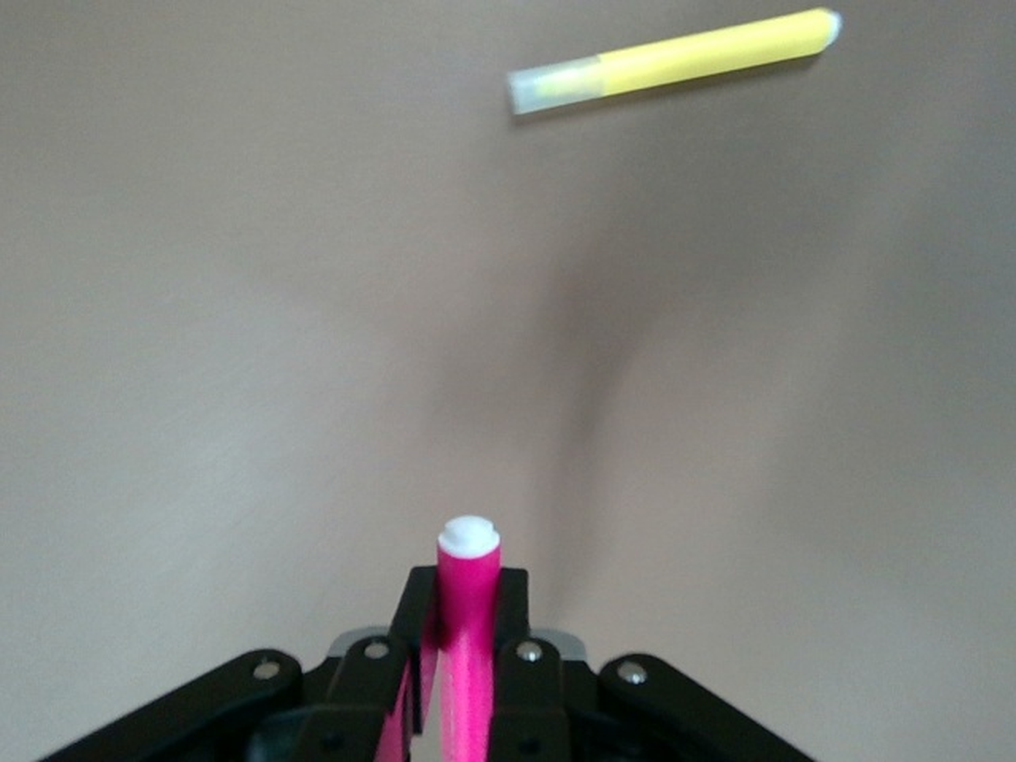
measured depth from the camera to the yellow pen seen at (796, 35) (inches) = 9.5
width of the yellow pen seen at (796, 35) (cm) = 1.5
